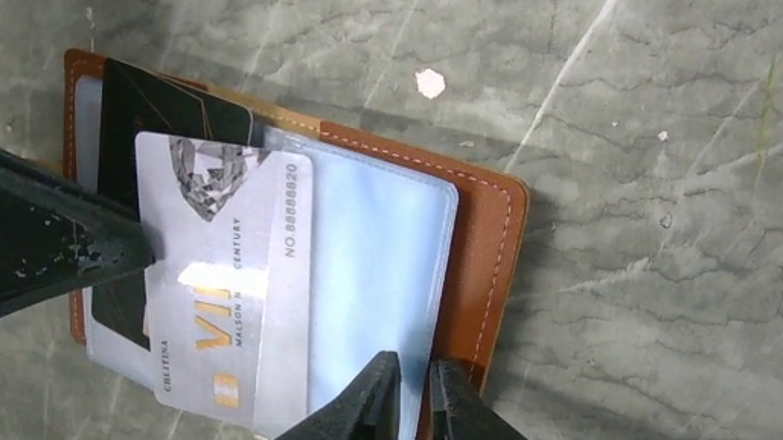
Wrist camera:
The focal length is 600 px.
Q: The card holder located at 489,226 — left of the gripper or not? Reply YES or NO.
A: NO.
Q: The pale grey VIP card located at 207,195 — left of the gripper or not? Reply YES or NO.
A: YES.
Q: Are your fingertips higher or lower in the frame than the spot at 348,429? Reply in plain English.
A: The fingertips are higher in the frame.
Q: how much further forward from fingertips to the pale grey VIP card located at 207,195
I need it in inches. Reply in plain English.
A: Depth-wise, along the approach, the pale grey VIP card located at 207,195 lies in front of the fingers by 1.6 in.
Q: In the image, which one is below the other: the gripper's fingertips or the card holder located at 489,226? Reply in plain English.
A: In the image, the gripper's fingertips are below the card holder located at 489,226.
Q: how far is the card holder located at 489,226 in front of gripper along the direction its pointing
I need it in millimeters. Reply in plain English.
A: For the fingertips to be even with the card holder located at 489,226, the arm must advance 18 mm.
